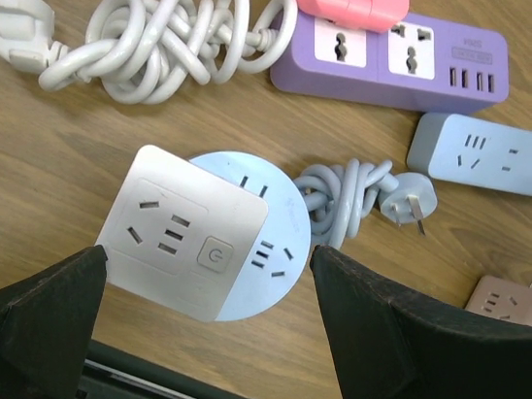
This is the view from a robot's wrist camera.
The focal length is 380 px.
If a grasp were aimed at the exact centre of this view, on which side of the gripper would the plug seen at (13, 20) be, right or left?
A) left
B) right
A
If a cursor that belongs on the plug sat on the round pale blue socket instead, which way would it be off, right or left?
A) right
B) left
A
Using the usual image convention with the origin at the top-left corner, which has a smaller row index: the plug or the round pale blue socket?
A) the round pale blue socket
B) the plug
B
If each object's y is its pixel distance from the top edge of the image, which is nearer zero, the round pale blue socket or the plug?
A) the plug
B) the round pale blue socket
A
